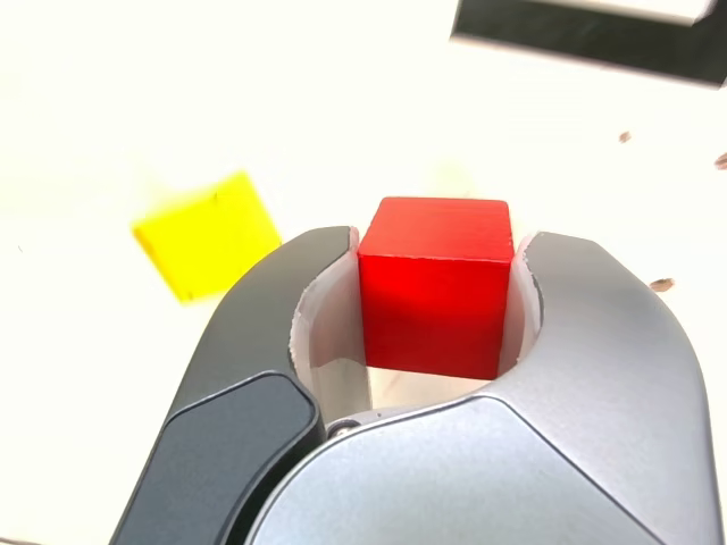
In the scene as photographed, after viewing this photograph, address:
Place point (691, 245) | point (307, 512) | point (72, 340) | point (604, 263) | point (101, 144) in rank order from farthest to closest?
1. point (72, 340)
2. point (101, 144)
3. point (691, 245)
4. point (604, 263)
5. point (307, 512)

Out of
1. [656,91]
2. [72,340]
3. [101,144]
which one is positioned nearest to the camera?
[656,91]

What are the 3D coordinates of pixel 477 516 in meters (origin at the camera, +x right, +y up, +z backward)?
(0.013, -0.028, -0.050)

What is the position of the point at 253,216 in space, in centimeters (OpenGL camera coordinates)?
(-4.7, 2.5, -19.8)

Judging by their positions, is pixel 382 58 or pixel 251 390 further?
pixel 382 58

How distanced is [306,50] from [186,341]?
175 millimetres

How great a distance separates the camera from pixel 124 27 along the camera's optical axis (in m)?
0.18

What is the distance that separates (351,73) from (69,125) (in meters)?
0.14

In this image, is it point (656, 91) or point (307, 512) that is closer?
point (307, 512)

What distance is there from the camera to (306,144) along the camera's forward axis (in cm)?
19.0

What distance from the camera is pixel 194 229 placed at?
0.18m

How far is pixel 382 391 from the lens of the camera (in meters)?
0.25

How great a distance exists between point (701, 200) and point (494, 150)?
84mm

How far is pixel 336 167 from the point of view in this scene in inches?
7.60

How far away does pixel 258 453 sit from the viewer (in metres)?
0.06

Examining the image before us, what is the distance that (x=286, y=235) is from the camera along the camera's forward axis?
0.21m

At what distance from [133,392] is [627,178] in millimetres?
307

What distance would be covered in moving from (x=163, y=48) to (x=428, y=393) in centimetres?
21.1

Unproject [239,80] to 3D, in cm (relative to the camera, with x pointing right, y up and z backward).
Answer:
(-5.0, 8.0, -18.2)

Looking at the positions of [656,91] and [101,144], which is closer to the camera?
[656,91]

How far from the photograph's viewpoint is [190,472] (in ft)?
0.20

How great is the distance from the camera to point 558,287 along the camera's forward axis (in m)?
0.08

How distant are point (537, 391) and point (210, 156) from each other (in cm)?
18.0
